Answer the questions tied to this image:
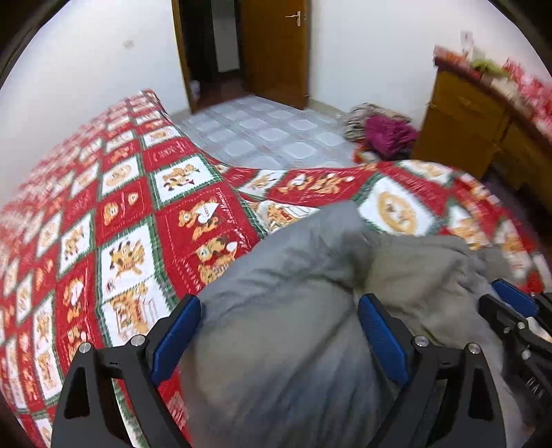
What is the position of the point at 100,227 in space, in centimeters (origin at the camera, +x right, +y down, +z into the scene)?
(-23.8, -1.1, 20.9)

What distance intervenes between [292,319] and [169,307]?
11.2 centimetres

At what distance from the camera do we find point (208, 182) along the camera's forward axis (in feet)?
0.800

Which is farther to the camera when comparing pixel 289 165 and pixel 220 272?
pixel 289 165

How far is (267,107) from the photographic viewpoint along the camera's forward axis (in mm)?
1766

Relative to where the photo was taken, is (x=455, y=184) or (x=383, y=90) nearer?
(x=455, y=184)

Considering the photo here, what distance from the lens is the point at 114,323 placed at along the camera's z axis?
14.0cm

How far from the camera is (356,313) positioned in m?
0.109

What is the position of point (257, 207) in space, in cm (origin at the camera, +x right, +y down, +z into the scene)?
(-2.2, -3.0, 22.3)

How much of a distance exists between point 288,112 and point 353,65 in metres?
0.731

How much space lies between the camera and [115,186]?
256mm

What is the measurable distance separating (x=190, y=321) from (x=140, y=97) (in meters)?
1.016

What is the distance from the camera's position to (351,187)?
21.5 cm

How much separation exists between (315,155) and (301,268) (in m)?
1.212

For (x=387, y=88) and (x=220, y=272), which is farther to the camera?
(x=387, y=88)

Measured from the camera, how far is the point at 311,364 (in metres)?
0.086

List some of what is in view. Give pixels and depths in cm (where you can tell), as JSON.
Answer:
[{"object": "open wooden door", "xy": [276, 51]}, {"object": "puffy grey jacket", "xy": [304, 296], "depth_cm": 11.1}, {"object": "tiled floor", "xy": [269, 134], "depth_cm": 138.7}]

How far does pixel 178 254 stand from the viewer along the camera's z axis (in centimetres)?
18.3
